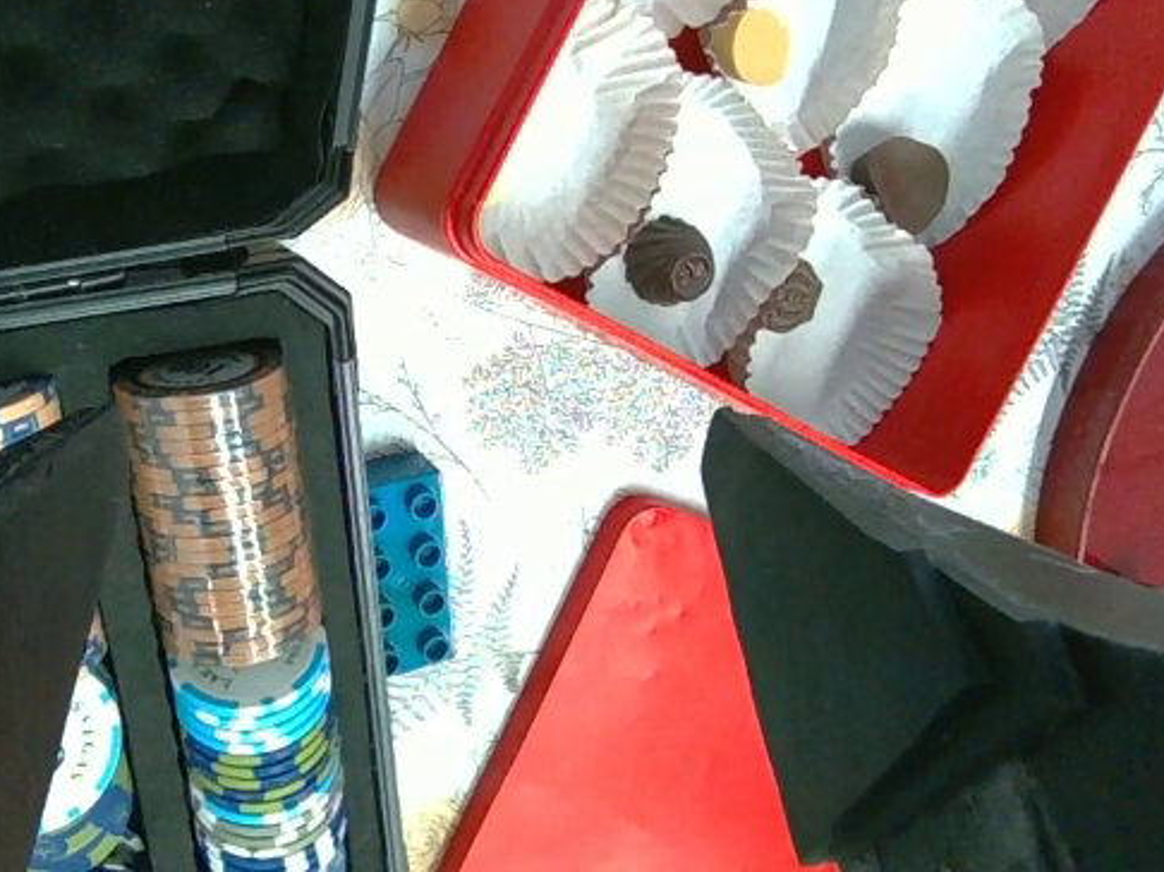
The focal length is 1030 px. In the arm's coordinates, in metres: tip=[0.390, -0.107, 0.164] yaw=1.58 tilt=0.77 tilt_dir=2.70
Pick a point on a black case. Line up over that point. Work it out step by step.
Black case: pixel (346, 370)
Going straight down, the gripper lands at: (254, 312)
Gap right in the image ≈ 0.022 m
Gap up in the image ≈ -0.015 m
Image right, in the arm's axes = (cos(yaw), sin(yaw)) = (cos(1.58), sin(1.58)) = (-0.009, 1.000)
Image up, in the arm's axes = (-sin(yaw), cos(yaw)) = (-1.000, -0.009)
Move = gap right * image right + gap up * image up = 0.022 * (-0.009, 1.000) + (-0.015) * (-1.000, -0.009) = (0.015, 0.022) m
Goal = tip + move = (0.390, -0.107) + (0.015, 0.022) = (0.405, -0.085) m
Distance to move = sqrt(0.015^2 + 0.022^2) = 0.027 m
Lined up to begin with (within 0.02 m)? 0.027 >= 0.02, so no
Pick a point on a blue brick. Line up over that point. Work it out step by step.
Blue brick: pixel (405, 561)
Going straight down, the gripper lands at: (254, 312)
Gap right in the image ≈ 0.050 m
Gap up in the image ≈ -0.085 m
Image right, in the arm's axes = (cos(yaw), sin(yaw)) = (cos(1.58), sin(1.58)) = (-0.009, 1.000)
Image up, in the arm's axes = (-sin(yaw), cos(yaw)) = (-1.000, -0.009)
Move = gap right * image right + gap up * image up = 0.050 * (-0.009, 1.000) + (-0.085) * (-1.000, -0.009) = (0.085, 0.051) m
Goal = tip + move = (0.390, -0.107) + (0.085, 0.051) = (0.475, -0.056) m
Distance to move = sqrt(0.085^2 + 0.051^2) = 0.099 m
Lined up to begin with (within 0.02 m)? 0.099 >= 0.02, so no
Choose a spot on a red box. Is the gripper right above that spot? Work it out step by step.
Red box: pixel (1086, 226)
Going straight down, the gripper lands at: (254, 312)
Gap right in the image ≈ 0.263 m
Gap up in the image ≈ 0.011 m
Image right, in the arm's axes = (cos(yaw), sin(yaw)) = (cos(1.58), sin(1.58)) = (-0.009, 1.000)
Image up, in the arm's axes = (-sin(yaw), cos(yaw)) = (-1.000, -0.009)
Move = gap right * image right + gap up * image up = 0.263 * (-0.009, 1.000) + 0.011 * (-1.000, -0.009) = (-0.013, 0.263) m
Goal = tip + move = (0.390, -0.107) + (-0.013, 0.263) = (0.377, 0.156) m
Distance to move = sqrt((-0.013)^2 + 0.263^2) = 0.263 m
Lined up (within 0.02 m)? 0.263 >= 0.02, so no
